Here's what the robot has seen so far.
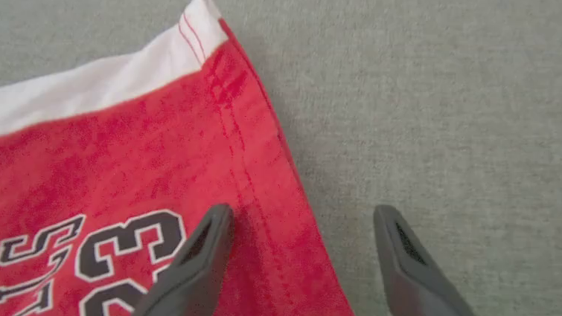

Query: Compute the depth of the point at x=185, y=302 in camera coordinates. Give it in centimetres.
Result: 7.3
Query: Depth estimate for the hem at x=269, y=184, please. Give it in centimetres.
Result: 11.6
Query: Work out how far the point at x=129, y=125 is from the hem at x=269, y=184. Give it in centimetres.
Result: 6.2
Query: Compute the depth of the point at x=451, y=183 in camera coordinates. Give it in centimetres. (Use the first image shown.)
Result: 11.3
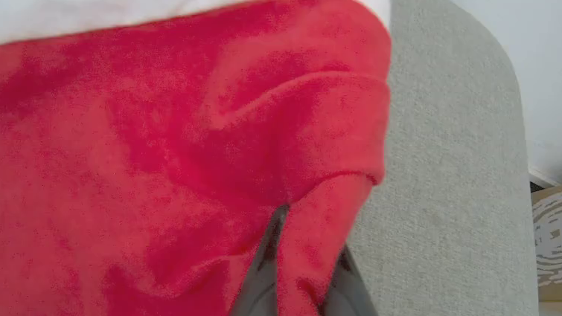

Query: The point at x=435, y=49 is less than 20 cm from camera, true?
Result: nope
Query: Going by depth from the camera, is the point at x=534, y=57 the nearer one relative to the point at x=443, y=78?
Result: nope
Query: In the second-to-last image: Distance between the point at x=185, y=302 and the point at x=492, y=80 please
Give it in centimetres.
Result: 12.8
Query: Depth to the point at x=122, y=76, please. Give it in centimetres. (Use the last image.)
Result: 16.6
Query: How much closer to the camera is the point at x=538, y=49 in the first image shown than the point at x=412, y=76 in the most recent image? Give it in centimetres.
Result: 14.5
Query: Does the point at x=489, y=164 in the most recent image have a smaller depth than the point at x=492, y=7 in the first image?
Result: nope
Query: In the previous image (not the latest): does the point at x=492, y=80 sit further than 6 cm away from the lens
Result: yep
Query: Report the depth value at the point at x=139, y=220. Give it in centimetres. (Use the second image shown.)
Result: 15.1
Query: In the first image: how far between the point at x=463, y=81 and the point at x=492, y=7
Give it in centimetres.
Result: 4.6
